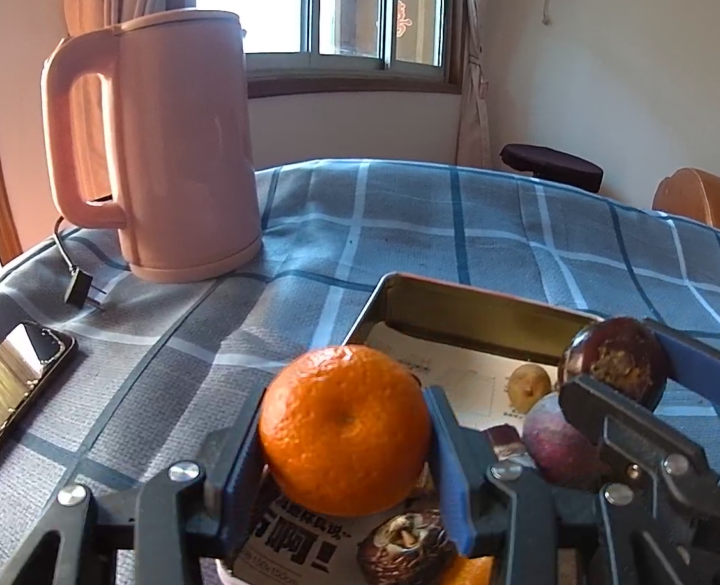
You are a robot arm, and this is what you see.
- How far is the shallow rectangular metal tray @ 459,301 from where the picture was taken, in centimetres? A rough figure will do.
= 24
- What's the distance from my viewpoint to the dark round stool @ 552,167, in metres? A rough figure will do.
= 1.78
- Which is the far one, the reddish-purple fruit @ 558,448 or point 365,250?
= point 365,250
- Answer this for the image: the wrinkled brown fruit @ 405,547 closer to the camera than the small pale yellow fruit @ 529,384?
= Yes
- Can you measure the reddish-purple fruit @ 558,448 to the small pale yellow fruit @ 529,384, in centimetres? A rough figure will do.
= 6
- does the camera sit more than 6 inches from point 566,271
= Yes
